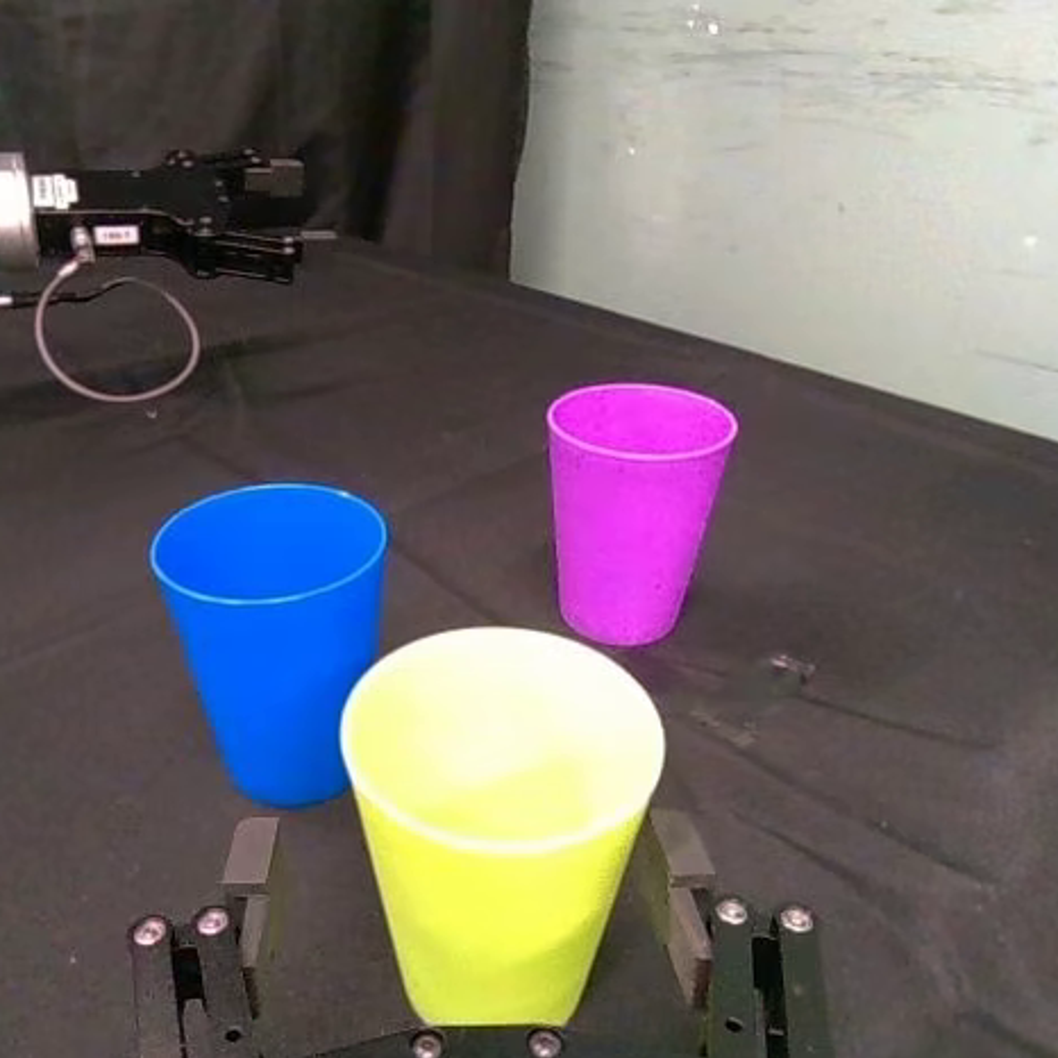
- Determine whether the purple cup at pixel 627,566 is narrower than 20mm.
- No.
